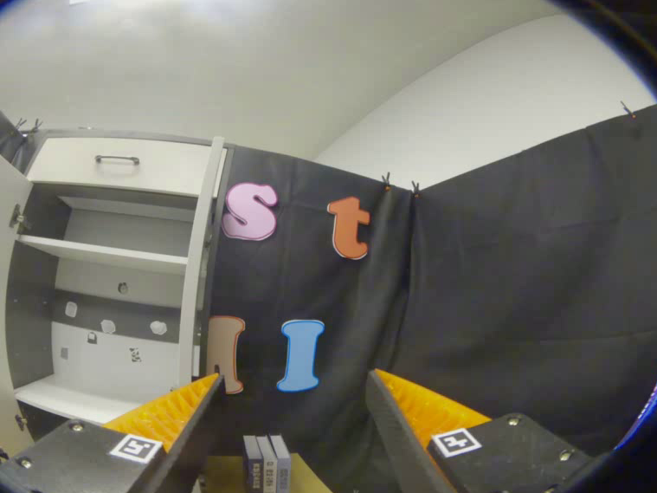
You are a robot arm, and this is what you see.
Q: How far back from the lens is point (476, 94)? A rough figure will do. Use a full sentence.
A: In this image, the depth of point (476, 94) is roughly 1.07 m.
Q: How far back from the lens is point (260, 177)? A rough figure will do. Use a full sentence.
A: In this image, the depth of point (260, 177) is roughly 0.95 m.
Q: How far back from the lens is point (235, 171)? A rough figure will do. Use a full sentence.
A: In this image, the depth of point (235, 171) is roughly 0.92 m.
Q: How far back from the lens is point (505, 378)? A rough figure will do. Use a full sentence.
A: In this image, the depth of point (505, 378) is roughly 0.58 m.
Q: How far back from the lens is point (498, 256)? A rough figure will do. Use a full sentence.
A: In this image, the depth of point (498, 256) is roughly 0.76 m.
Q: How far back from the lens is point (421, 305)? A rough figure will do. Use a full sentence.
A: In this image, the depth of point (421, 305) is roughly 0.94 m.
